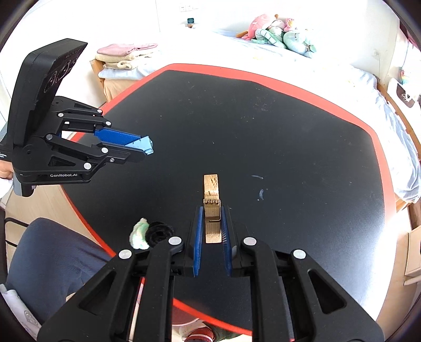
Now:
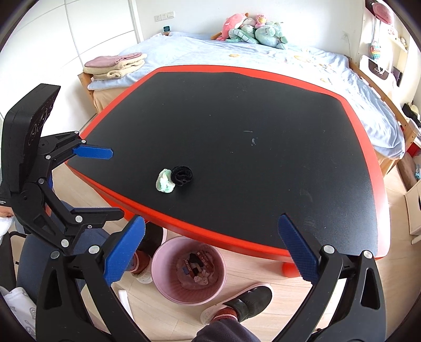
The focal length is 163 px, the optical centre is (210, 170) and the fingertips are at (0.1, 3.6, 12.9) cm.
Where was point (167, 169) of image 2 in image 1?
[145, 220]
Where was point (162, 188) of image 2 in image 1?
[134, 246]
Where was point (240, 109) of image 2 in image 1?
[252, 137]
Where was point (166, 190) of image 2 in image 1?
[140, 247]
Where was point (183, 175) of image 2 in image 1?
[160, 236]
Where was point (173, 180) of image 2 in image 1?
[147, 241]
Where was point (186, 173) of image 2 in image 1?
[165, 234]
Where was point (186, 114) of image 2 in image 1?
[184, 135]
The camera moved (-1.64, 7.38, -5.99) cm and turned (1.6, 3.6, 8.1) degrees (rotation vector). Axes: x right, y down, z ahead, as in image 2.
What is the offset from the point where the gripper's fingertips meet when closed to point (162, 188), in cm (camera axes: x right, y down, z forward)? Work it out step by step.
Match in image 1: (134, 246)
Lens distortion: too large to triangulate
Depth by eye: about 20.1 cm
Right of the camera: about -6.1 cm
Down from the camera: about 2.3 cm
Offset = (right, down, depth) - fingertips = (-6.1, 2.3, 20.1) - (0.1, 3.6, 12.9) = (-6.2, -1.3, 7.2) cm
If I closed now, would that point be between the fingertips? no
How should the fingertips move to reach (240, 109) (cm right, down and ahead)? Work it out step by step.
Match in image 1: (252, 137)
Lens distortion: too large to triangulate
Depth by eye: about 31.3 cm
Right of the camera: about 6.1 cm
Down from the camera: about -12.6 cm
Offset = (right, down, depth) - fingertips = (6.1, -12.6, 31.3) - (0.1, 3.6, 12.9) = (6.0, -16.2, 18.4) cm
If I closed now, would that point be between the fingertips? no
